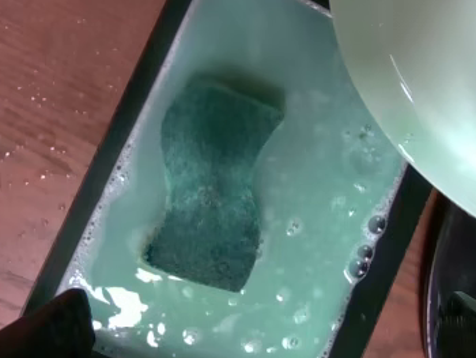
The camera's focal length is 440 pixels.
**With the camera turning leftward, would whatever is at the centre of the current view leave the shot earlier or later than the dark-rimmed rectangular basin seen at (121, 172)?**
Earlier.

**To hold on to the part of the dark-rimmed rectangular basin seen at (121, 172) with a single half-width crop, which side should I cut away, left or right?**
Right.

